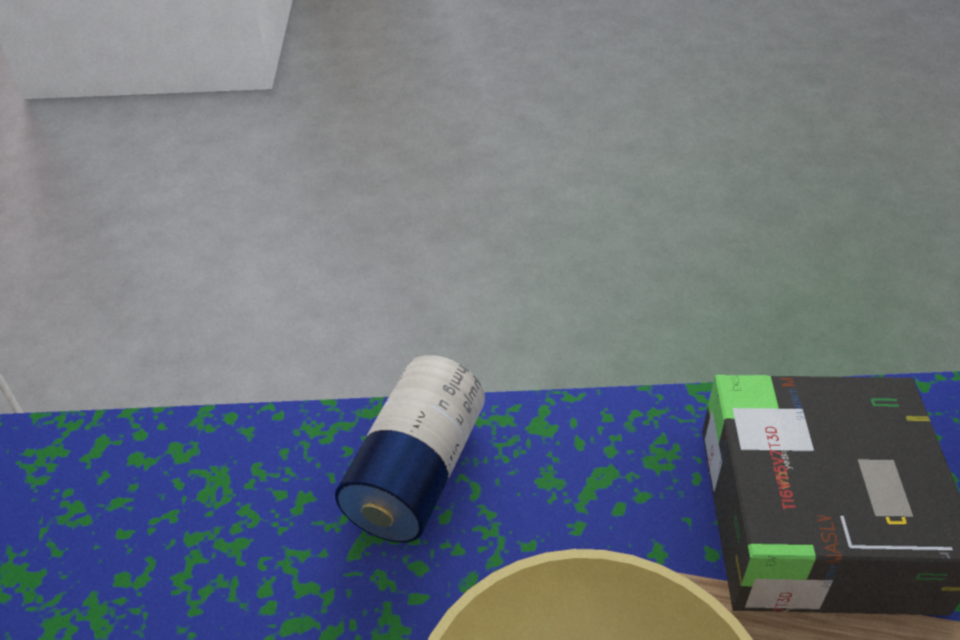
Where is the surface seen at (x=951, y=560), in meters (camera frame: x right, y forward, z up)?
(0.141, 0.277, -0.072)

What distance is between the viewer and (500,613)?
0.28m

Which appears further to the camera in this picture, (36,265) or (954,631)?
(36,265)

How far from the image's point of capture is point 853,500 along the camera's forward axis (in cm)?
29.2

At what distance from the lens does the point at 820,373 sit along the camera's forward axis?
1.47m

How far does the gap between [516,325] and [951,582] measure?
1.29m

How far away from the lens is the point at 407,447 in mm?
314

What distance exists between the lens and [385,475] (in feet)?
1.00

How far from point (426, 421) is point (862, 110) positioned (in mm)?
1956

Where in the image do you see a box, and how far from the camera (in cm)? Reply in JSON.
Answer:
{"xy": [832, 496], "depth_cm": 29.3}

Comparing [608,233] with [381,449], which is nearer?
[381,449]

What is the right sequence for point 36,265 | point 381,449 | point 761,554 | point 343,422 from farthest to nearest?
point 36,265 > point 343,422 > point 381,449 > point 761,554

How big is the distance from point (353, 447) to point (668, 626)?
0.448 ft

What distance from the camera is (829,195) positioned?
1.80m

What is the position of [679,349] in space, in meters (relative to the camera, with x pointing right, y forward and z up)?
(0.327, 1.518, -0.048)

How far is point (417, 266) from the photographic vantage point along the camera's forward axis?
1.68m

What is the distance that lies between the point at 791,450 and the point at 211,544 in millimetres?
202

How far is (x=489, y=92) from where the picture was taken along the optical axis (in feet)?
6.89
